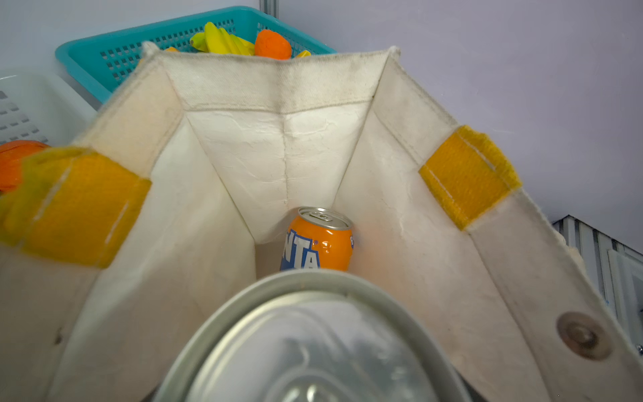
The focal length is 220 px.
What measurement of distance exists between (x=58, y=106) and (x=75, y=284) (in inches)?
12.98

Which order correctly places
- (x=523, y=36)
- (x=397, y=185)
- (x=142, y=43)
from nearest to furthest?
(x=397, y=185), (x=523, y=36), (x=142, y=43)

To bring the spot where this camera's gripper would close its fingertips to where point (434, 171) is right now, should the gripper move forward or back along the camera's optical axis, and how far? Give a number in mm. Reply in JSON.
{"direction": "forward", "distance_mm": 29}

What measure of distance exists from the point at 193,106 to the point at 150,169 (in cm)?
4.1

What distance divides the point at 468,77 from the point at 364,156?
35.1 cm

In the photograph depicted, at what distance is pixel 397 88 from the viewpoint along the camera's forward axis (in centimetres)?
13.4

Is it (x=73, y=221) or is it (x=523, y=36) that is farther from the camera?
(x=523, y=36)

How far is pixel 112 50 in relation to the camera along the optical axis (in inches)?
13.50

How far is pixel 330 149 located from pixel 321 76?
5.4cm

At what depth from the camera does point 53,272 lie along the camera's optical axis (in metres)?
0.08

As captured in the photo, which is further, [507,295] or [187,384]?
[507,295]

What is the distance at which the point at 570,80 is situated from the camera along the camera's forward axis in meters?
0.32

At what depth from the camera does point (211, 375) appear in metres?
0.06

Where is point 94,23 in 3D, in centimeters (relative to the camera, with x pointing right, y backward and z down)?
(-31.5, -32.2, -23.4)

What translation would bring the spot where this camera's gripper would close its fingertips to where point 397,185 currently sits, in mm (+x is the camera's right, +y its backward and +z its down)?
(53, -50, -59)

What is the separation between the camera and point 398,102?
0.14 meters

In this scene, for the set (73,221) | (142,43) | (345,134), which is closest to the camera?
(73,221)

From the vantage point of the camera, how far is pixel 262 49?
424 mm

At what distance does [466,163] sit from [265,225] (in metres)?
0.18

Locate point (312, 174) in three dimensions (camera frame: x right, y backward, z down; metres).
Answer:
(-0.003, -0.191, -0.019)

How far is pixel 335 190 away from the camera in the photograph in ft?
0.72

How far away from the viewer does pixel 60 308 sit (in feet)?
0.26

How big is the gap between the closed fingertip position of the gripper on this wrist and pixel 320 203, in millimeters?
144

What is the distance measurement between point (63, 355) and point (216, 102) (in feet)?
0.39

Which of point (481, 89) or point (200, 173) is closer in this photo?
point (200, 173)

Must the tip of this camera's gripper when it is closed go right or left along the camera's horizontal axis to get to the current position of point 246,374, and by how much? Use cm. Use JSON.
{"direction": "left", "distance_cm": 1.7}

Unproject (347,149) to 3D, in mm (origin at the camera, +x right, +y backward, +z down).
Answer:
(25, -182, -37)
